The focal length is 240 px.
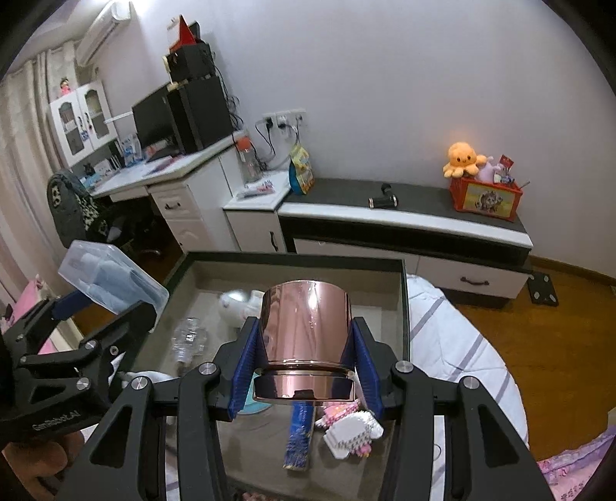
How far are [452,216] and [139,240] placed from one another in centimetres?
199.5

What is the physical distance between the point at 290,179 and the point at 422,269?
74.7 cm

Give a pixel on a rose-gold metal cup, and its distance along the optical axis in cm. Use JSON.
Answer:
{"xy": [306, 332], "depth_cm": 9.3}

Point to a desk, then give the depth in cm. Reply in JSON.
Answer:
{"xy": [162, 174], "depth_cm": 86.8}

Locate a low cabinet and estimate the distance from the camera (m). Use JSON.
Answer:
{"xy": [404, 227], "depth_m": 0.861}

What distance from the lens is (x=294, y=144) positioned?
1.147 meters

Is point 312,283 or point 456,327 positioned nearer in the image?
point 312,283

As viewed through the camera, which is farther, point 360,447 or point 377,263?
point 377,263

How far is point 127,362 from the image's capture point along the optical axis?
0.637ft

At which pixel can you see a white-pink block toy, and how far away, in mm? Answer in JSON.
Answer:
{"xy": [352, 432], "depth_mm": 143}

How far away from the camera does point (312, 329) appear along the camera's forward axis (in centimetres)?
9.4

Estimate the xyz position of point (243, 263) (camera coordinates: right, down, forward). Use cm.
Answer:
(-7.5, -0.1, 29.1)

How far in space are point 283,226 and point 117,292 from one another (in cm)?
100.7

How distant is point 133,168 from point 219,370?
6.536ft

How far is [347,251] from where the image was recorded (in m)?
1.036

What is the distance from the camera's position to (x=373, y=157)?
1068 mm

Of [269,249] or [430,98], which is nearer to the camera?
[430,98]

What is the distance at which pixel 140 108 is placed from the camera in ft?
3.407

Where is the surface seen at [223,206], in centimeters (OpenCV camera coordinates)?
(-40.6, -29.3, 113.1)

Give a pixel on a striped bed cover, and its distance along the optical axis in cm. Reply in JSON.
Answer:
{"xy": [462, 347], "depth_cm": 19.8}

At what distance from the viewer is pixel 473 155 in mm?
722

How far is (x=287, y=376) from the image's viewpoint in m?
0.084

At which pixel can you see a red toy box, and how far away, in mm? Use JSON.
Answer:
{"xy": [487, 199], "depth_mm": 768}
